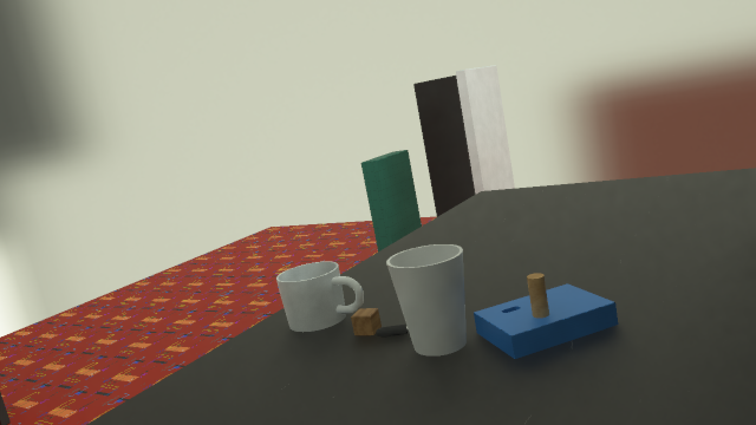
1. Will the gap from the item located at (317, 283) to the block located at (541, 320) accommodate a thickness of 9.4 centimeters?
yep
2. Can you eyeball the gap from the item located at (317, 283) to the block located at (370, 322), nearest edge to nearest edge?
1.0 centimeters
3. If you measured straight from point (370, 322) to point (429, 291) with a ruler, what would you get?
12.6 centimeters
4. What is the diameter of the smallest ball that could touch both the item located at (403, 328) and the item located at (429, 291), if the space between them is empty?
1.8 centimeters
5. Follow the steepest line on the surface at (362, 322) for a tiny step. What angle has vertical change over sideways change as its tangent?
88°
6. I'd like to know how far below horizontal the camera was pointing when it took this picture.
10°
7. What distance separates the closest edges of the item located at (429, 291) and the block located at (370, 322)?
5.9 centimeters
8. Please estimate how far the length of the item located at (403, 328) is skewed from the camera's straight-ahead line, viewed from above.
82°
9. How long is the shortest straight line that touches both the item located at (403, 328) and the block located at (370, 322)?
0.6 centimeters
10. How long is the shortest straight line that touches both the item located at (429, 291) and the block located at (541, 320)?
1.2 centimeters
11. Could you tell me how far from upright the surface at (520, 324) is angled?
90°
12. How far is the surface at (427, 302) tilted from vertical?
7°
